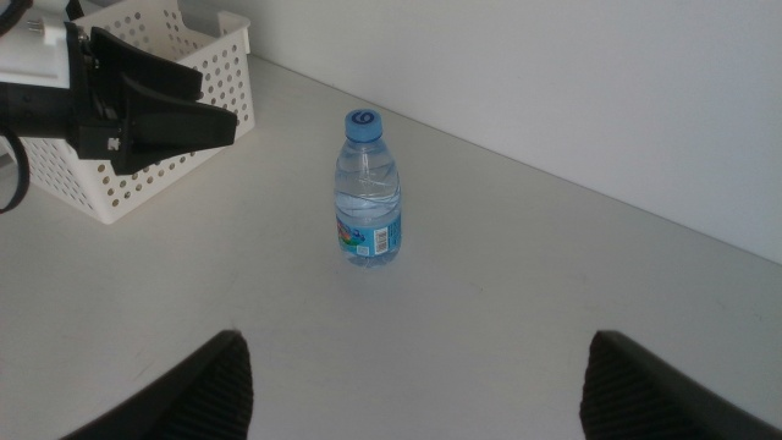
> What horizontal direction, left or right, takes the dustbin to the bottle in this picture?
Right
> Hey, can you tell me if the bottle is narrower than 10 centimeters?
Yes
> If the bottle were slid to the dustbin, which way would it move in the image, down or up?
Up
